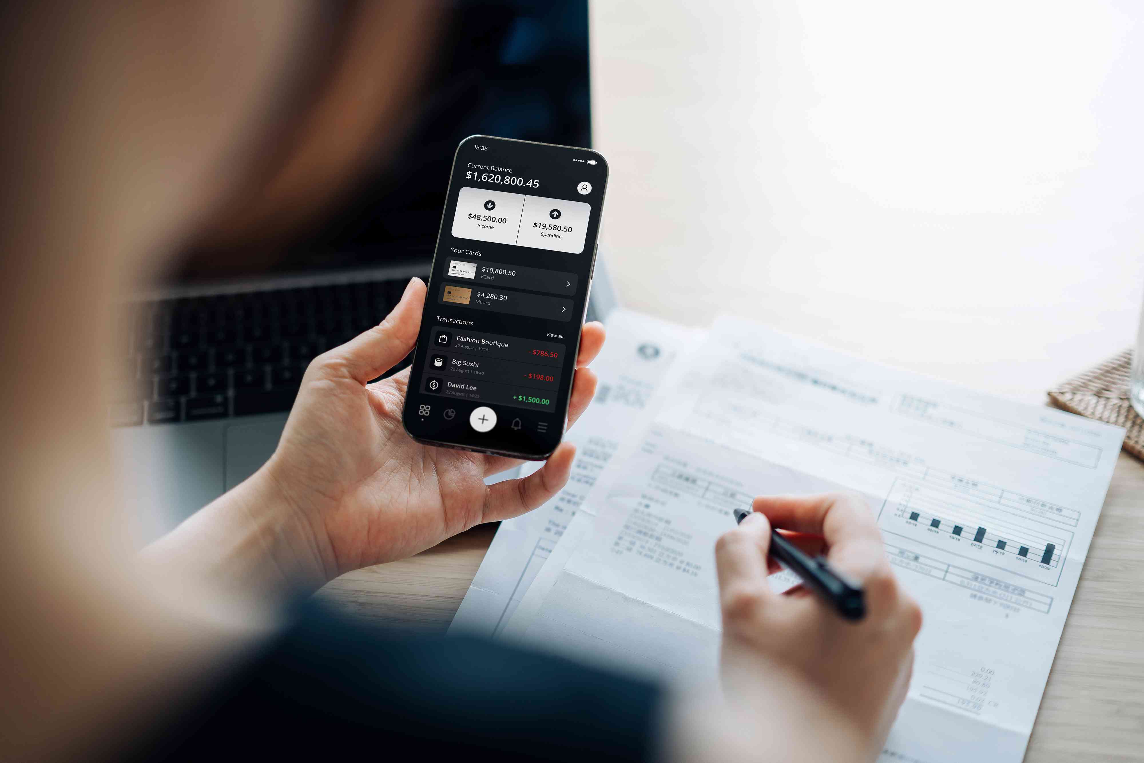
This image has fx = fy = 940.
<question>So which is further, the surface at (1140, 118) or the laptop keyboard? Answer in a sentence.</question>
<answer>That would be the surface at (1140, 118).</answer>
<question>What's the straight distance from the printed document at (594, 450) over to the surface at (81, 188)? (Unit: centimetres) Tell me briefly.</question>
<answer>Around 33.6 cm, point to point.</answer>
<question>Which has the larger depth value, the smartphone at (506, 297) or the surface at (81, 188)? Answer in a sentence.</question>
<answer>The surface at (81, 188) is more distant.</answer>
